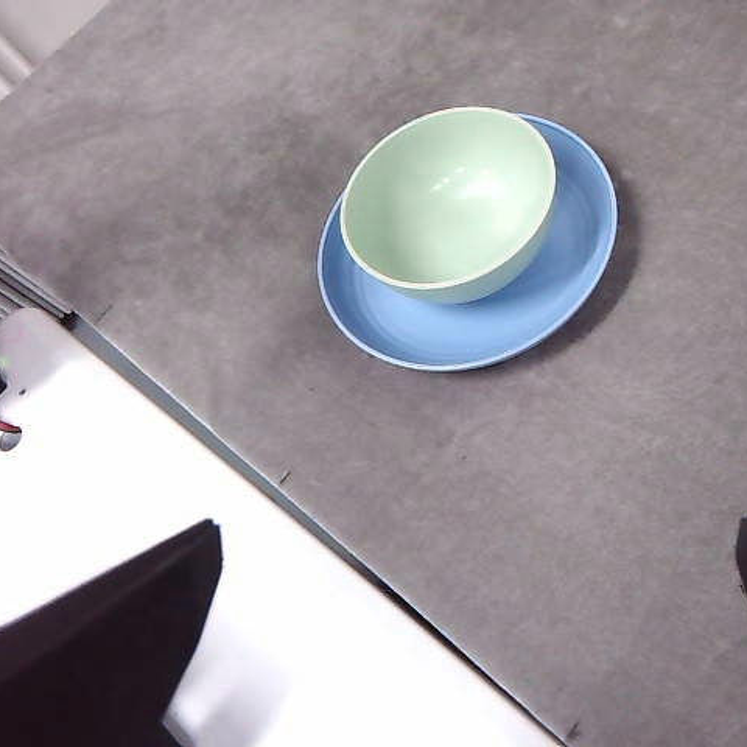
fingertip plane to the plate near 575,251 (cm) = 33.8
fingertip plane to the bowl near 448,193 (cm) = 38.3
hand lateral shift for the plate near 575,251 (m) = right by 0.061
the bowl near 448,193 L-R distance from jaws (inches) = left by 0.8
